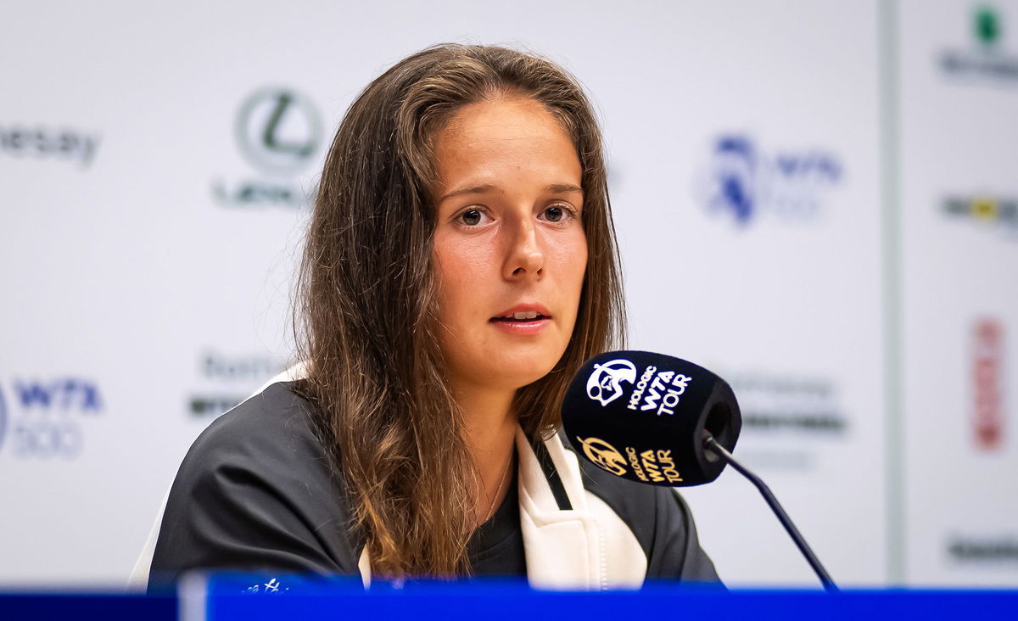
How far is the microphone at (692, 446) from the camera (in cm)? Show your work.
Edge pixels: (561, 425), (825, 568)
Real size parallel to the image plane ≈ 17.7 cm
Apparent size = √((825 - 561)² + (568 - 425)²) = 300 px
Focal length ≈ 6120 px
Distance from the camera = focal length · real size / apparent size = 6120 · 17.7 / 300 = 361.1 cm
